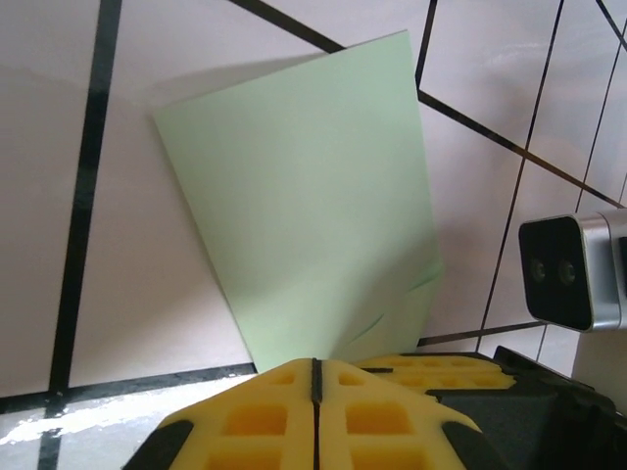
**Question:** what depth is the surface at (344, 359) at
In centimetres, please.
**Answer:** Roughly 14.6 centimetres.

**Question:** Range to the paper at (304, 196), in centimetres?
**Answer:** The paper at (304, 196) sits about 11.9 centimetres away.

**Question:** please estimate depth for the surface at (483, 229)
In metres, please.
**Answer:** The surface at (483, 229) sits about 0.193 metres away.

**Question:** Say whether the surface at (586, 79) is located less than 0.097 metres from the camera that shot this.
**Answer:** No

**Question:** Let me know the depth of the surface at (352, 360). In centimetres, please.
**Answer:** I'd say 14.9 centimetres.

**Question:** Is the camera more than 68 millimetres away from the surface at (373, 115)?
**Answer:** Yes

